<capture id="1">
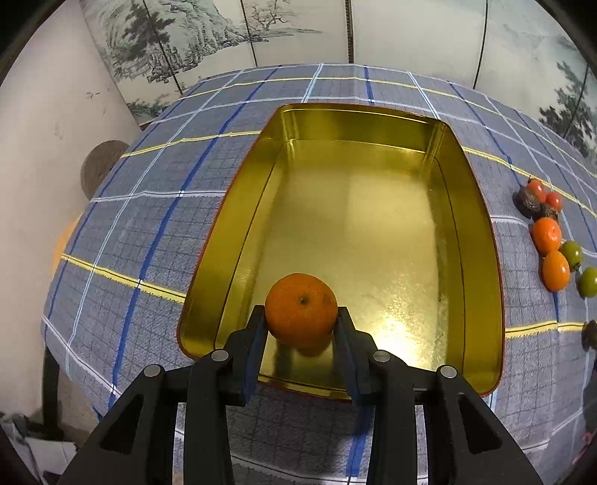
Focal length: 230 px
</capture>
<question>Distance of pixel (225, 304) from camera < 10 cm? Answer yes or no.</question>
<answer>No</answer>
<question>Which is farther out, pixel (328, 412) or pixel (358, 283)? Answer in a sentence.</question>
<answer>Between pixel (328, 412) and pixel (358, 283), the greater distance from the camera belongs to pixel (358, 283).</answer>
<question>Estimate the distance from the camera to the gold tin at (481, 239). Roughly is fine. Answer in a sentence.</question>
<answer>From the lens, the gold tin at (481, 239) is about 12 cm away.</answer>
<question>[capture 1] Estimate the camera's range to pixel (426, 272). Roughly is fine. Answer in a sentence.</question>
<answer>Pixel (426, 272) lies at roughly 15 cm from the camera.</answer>
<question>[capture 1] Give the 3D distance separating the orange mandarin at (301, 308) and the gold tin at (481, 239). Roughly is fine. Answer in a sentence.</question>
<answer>The Euclidean distance from the orange mandarin at (301, 308) to the gold tin at (481, 239) measures 13 cm.</answer>
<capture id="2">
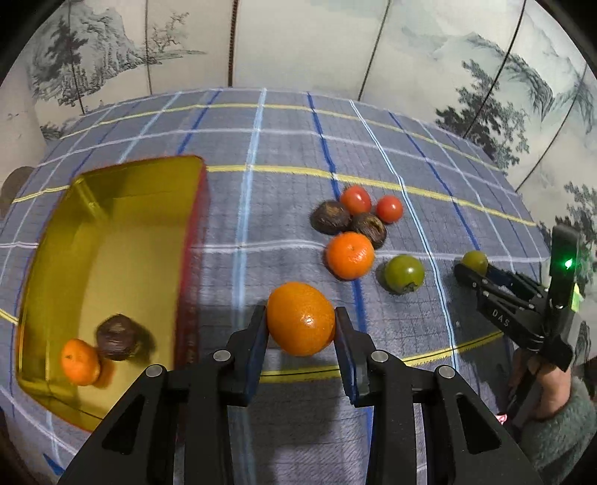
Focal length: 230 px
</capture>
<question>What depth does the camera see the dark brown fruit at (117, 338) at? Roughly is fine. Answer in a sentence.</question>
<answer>The distance from the camera to the dark brown fruit at (117, 338) is 11 cm.</answer>
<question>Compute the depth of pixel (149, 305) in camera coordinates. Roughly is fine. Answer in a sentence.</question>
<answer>Relative to the camera, pixel (149, 305) sits at a depth of 16 cm.</answer>
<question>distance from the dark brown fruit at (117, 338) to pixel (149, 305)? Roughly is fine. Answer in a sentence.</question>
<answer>The distance separating the dark brown fruit at (117, 338) and pixel (149, 305) is roughly 5 cm.</answer>
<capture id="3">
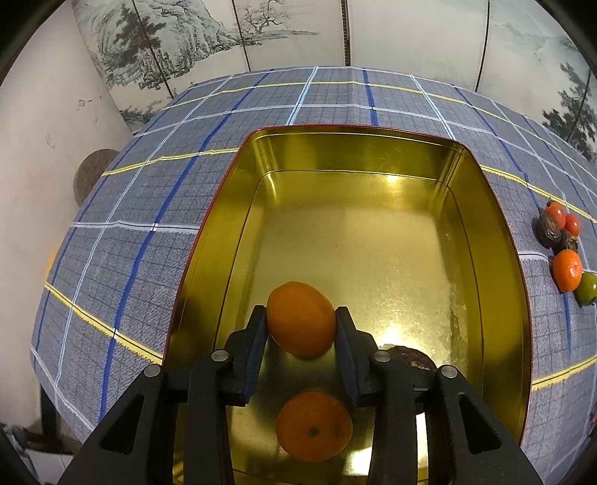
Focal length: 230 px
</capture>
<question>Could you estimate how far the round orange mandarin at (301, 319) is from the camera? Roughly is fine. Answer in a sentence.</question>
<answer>The round orange mandarin at (301, 319) has a depth from the camera of 10 cm.</answer>
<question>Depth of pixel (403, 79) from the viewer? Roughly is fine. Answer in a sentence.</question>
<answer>Looking through the camera, pixel (403, 79) is about 32 cm away.</answer>
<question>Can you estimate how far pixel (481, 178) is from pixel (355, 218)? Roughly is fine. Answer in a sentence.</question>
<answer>Pixel (355, 218) and pixel (481, 178) are 10 cm apart.</answer>
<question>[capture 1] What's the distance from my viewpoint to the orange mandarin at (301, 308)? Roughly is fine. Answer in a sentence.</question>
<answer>Seen from the camera, the orange mandarin at (301, 308) lies at a depth of 10 cm.</answer>
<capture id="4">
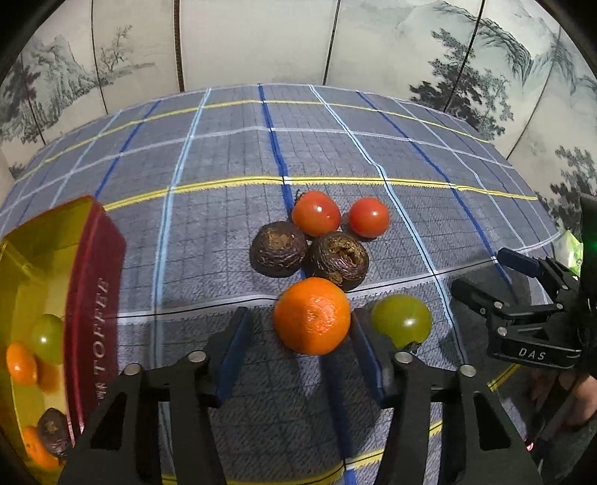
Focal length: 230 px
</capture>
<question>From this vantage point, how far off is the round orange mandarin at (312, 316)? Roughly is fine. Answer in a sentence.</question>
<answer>The z-distance from the camera to the round orange mandarin at (312, 316) is 10 cm.</answer>
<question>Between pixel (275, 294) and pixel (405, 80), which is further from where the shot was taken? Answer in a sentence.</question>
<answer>Depth comparison of pixel (405, 80) and pixel (275, 294): the farther is pixel (405, 80).</answer>
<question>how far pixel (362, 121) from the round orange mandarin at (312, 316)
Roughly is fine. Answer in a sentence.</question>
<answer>In the real scene, pixel (362, 121) and the round orange mandarin at (312, 316) are separated by 32 cm, point to point.</answer>
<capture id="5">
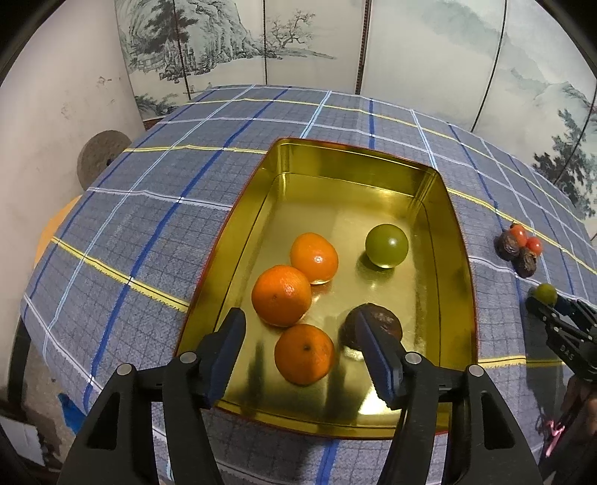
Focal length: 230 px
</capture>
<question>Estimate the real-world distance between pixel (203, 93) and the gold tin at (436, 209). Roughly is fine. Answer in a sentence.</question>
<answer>The direct distance between pixel (203, 93) and the gold tin at (436, 209) works out to 63 cm.</answer>
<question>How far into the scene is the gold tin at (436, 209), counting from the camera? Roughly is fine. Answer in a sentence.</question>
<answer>The photo places the gold tin at (436, 209) at a depth of 20 cm.</answer>
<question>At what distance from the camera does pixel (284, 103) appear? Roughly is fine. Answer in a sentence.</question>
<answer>In this image, the depth of pixel (284, 103) is roughly 40 cm.</answer>
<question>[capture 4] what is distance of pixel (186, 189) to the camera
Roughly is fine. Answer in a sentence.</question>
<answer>The distance between the lens and pixel (186, 189) is 18 cm.</answer>
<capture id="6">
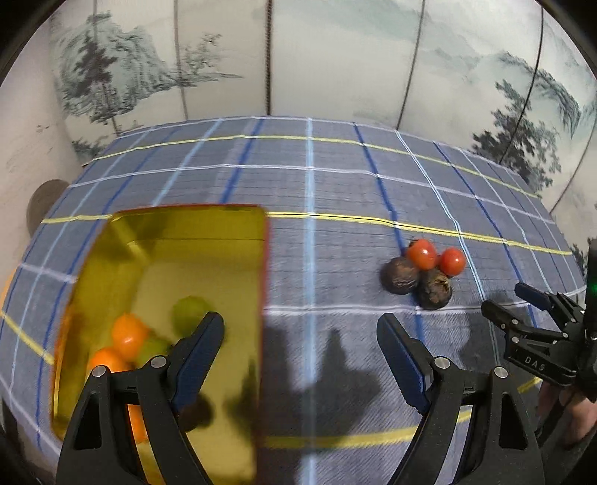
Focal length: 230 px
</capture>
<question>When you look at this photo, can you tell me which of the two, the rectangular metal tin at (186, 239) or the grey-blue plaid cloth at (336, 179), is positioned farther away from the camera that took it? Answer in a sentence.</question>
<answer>Seen from the camera, of the rectangular metal tin at (186, 239) and the grey-blue plaid cloth at (336, 179) the further one is the grey-blue plaid cloth.</answer>
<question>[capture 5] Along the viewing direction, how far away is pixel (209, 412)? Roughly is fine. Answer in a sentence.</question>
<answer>Pixel (209, 412) lies at roughly 12 cm from the camera.</answer>
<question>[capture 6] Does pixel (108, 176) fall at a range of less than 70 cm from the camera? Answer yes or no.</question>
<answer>Yes</answer>
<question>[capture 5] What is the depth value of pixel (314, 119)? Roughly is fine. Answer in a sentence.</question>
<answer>Pixel (314, 119) is at a depth of 35 cm.</answer>
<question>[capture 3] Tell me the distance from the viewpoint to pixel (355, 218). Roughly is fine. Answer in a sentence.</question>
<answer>Pixel (355, 218) is at a depth of 16 cm.</answer>
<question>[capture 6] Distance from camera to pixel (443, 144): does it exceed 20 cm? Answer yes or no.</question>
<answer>Yes</answer>
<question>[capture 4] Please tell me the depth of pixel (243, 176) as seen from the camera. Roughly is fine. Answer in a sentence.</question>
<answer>The depth at pixel (243, 176) is 20 cm.</answer>
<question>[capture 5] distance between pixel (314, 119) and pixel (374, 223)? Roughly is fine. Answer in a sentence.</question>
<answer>The distance from pixel (314, 119) to pixel (374, 223) is 25 cm.</answer>
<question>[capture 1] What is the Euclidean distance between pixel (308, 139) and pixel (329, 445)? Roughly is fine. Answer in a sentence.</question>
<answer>distance from pixel (308, 139) to pixel (329, 445) is roughly 27 cm</answer>
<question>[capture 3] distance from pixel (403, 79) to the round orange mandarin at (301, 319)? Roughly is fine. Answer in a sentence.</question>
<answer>The segment joining pixel (403, 79) and the round orange mandarin at (301, 319) has a length of 48 cm.</answer>
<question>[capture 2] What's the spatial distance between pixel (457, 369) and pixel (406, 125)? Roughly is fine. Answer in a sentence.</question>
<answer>From pixel (457, 369) to pixel (406, 125) it is 52 cm.</answer>
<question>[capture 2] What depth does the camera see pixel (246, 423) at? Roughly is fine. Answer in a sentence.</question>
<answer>The camera is separated from pixel (246, 423) by 12 cm.</answer>
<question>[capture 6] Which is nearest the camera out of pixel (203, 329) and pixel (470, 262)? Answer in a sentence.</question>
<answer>In the comparison between pixel (203, 329) and pixel (470, 262), the closer to the camera is pixel (203, 329).</answer>
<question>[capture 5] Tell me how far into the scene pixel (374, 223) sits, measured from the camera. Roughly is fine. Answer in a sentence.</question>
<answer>Looking through the camera, pixel (374, 223) is about 21 cm away.</answer>
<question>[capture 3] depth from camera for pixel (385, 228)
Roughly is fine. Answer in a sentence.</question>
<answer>In camera coordinates, pixel (385, 228) has a depth of 16 cm.</answer>
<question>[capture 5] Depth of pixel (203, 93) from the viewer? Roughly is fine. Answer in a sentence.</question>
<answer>Pixel (203, 93) appears at a camera distance of 48 cm.</answer>
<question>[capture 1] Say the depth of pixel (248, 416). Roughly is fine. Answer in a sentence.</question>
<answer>The camera is separated from pixel (248, 416) by 12 cm.</answer>
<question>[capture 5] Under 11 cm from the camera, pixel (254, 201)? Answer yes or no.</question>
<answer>No</answer>
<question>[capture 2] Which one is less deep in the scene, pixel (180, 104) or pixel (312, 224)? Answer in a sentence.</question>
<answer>Weighing pixel (180, 104) against pixel (312, 224) for camera distance, the nearer is pixel (312, 224).</answer>
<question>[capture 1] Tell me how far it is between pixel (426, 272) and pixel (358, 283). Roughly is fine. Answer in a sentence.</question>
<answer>The straight-line distance between pixel (426, 272) and pixel (358, 283) is 5 cm.</answer>
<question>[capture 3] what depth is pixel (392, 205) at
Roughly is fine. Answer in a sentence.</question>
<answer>The distance from the camera to pixel (392, 205) comes out to 17 cm.</answer>
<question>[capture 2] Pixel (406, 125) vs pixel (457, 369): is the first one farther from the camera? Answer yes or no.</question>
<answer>Yes</answer>
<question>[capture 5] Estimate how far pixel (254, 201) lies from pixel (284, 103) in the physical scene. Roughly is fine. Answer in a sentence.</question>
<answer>Pixel (284, 103) and pixel (254, 201) are 33 cm apart.</answer>
